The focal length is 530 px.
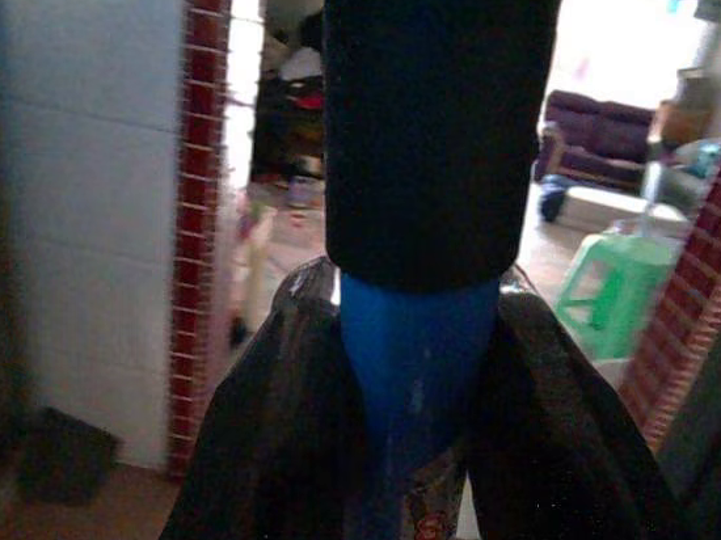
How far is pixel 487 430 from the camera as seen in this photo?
6.9 cm

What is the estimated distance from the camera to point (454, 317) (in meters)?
0.06

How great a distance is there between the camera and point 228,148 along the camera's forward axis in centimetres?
83.9

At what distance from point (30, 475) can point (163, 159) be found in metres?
0.61

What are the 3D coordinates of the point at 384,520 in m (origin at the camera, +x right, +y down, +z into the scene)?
(0.004, 0.037, 0.080)

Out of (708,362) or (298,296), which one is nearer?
(298,296)

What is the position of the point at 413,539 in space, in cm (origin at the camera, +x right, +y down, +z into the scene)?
(0.8, 4.1, 8.2)

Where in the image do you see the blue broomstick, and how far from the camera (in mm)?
(414, 391), 67 mm

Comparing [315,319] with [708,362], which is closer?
[315,319]

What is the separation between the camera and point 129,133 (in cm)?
81.3

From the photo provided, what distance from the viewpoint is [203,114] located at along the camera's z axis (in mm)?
796

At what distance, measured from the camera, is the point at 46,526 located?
2.964ft

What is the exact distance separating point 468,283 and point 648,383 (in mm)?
1089

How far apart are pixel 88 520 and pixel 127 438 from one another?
0.484 ft

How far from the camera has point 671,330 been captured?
95.4 centimetres

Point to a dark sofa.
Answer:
(591, 140)

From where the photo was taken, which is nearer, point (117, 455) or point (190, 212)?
point (190, 212)

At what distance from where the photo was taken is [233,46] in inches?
30.46

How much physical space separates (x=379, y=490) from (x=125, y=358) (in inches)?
38.68
